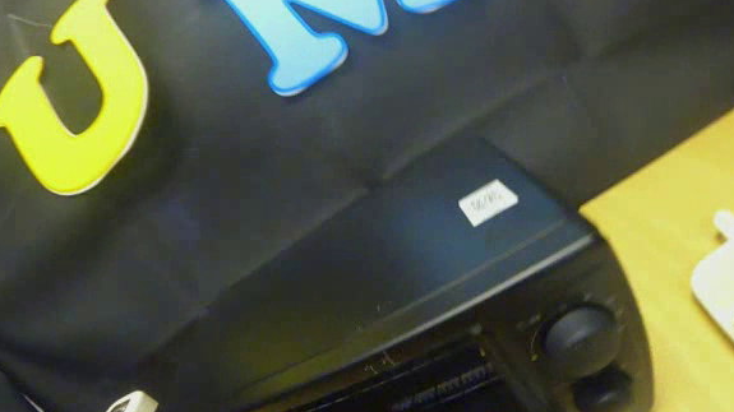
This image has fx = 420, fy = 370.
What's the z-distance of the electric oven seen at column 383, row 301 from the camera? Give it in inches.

The depth is 8.0 in.

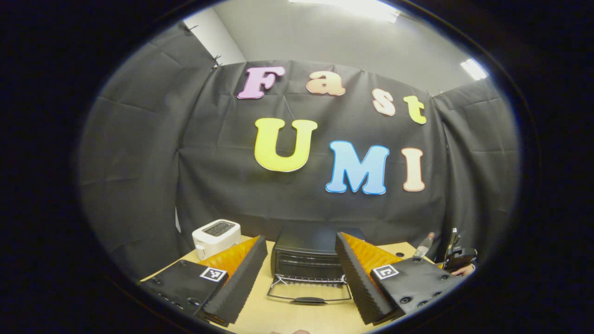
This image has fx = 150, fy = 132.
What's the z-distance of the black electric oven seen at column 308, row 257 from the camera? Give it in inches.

The depth is 15.5 in.

